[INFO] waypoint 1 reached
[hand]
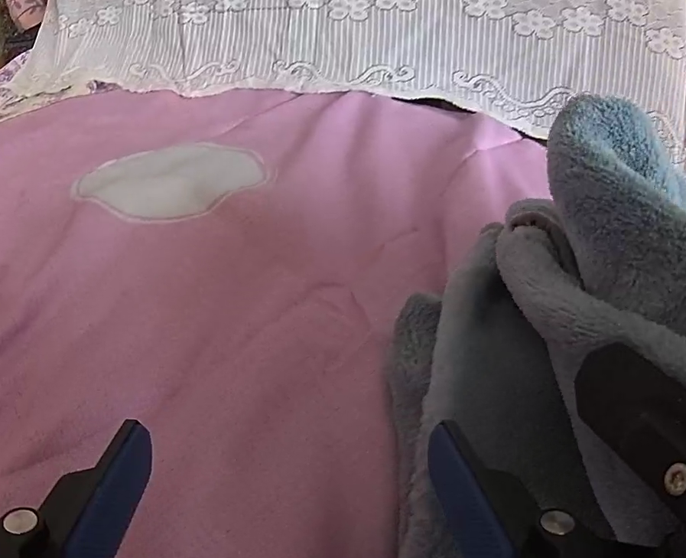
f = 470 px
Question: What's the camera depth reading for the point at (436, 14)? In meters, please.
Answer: 0.500

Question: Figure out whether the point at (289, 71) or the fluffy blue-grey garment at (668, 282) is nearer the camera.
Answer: fluffy blue-grey garment at (668, 282)

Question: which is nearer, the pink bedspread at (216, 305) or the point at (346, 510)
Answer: point at (346, 510)

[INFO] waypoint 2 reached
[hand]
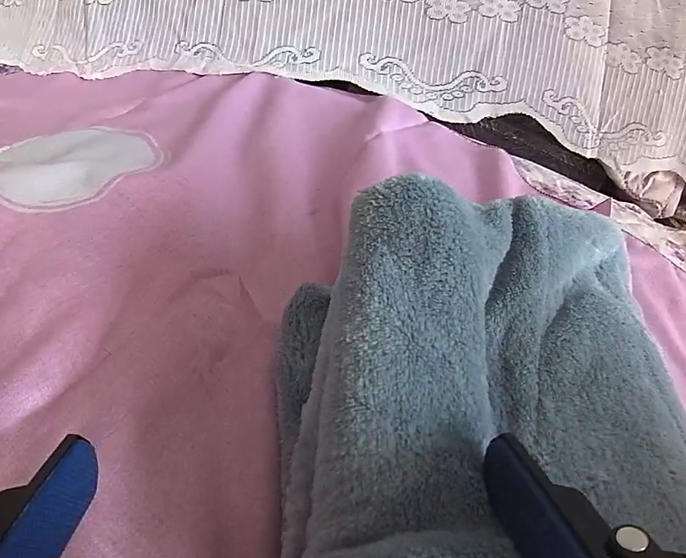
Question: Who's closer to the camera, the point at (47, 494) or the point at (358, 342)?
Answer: point at (47, 494)

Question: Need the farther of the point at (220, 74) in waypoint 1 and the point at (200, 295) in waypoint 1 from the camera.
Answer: point at (220, 74) in waypoint 1

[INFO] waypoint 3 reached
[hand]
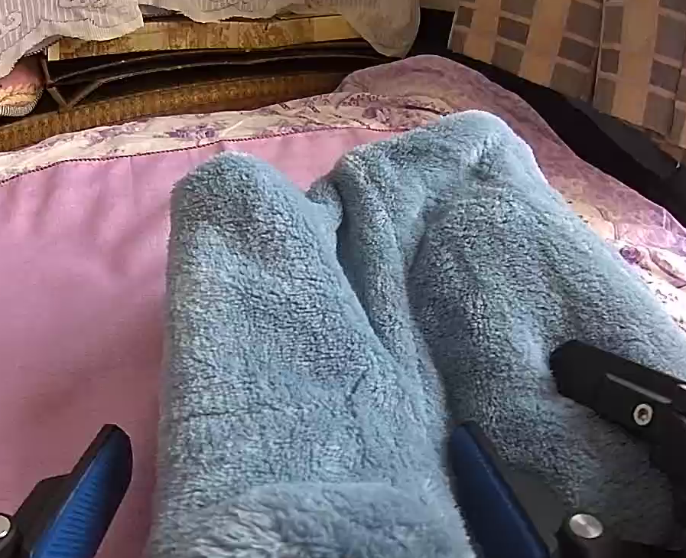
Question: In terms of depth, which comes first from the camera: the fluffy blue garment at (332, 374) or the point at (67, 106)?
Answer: fluffy blue garment at (332, 374)

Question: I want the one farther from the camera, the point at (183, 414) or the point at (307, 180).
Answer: point at (307, 180)

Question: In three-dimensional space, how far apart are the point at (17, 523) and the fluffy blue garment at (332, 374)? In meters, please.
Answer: 0.071

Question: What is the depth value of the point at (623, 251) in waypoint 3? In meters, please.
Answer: 0.322

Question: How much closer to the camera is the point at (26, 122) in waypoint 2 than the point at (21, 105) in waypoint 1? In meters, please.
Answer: 0.169

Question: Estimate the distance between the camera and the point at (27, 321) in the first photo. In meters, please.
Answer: 0.203

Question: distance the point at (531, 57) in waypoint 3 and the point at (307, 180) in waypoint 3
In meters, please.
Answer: 0.381

